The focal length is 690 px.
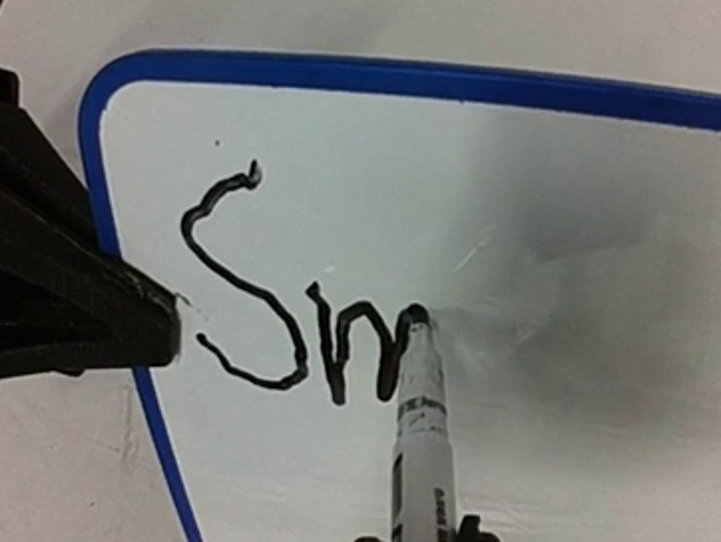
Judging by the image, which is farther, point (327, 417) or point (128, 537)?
point (128, 537)

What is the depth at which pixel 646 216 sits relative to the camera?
113 millimetres

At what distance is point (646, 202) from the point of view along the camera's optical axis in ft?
0.367

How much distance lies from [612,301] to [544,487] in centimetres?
5.5

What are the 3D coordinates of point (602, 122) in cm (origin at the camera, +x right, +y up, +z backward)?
(4.0, 2.5, -10.7)

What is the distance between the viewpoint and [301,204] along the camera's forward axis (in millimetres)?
136

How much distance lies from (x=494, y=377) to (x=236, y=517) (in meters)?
0.105

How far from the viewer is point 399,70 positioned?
115mm

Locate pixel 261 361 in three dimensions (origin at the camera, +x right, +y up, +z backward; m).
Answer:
(-0.024, -0.022, -0.162)

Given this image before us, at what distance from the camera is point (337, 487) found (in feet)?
0.584

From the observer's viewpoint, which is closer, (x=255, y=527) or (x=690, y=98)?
(x=690, y=98)

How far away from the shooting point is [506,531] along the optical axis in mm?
167

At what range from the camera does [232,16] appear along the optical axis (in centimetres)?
42.1

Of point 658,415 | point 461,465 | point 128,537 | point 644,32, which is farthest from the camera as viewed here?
point 644,32

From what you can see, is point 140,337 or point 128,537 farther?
point 128,537

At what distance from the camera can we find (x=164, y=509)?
288 millimetres

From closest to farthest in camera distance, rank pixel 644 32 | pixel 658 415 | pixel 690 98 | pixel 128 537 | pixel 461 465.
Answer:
pixel 690 98 → pixel 658 415 → pixel 461 465 → pixel 128 537 → pixel 644 32

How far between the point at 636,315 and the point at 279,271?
0.242ft

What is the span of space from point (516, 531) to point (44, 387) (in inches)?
10.15

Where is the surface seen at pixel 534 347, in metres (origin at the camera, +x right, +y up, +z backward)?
(0.035, -0.016, -0.135)

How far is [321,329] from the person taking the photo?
151mm

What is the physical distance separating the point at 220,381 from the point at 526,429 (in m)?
0.076

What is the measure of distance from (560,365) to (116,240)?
0.105 m
